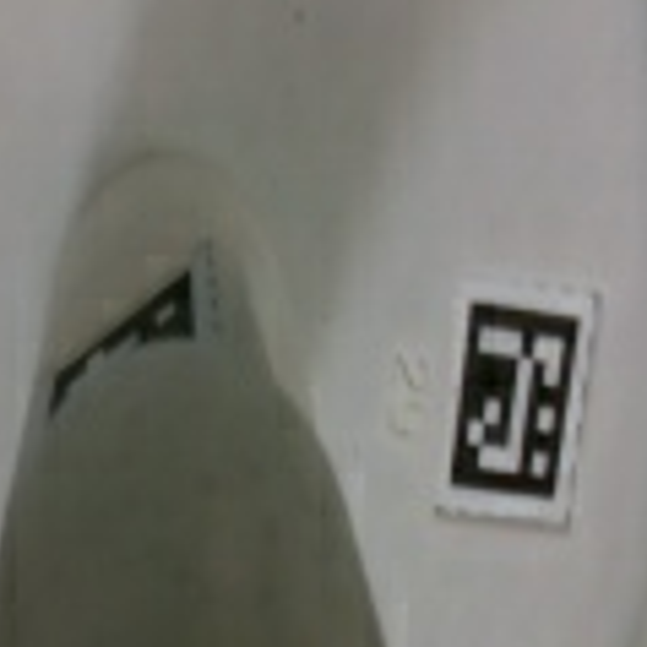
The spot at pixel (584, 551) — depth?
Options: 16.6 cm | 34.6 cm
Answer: 16.6 cm
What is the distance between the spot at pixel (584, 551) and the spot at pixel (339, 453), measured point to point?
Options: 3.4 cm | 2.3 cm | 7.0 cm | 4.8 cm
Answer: 4.8 cm
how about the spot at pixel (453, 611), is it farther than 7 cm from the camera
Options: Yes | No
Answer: Yes
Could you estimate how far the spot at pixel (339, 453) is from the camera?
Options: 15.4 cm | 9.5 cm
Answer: 15.4 cm
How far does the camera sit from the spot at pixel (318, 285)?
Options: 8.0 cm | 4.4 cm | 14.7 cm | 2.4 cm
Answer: 14.7 cm
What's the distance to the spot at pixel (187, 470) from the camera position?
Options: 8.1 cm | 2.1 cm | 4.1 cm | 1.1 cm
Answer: 8.1 cm
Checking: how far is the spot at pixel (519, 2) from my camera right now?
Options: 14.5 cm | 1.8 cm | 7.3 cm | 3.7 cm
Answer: 14.5 cm
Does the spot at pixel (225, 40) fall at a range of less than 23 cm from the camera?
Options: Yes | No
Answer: Yes
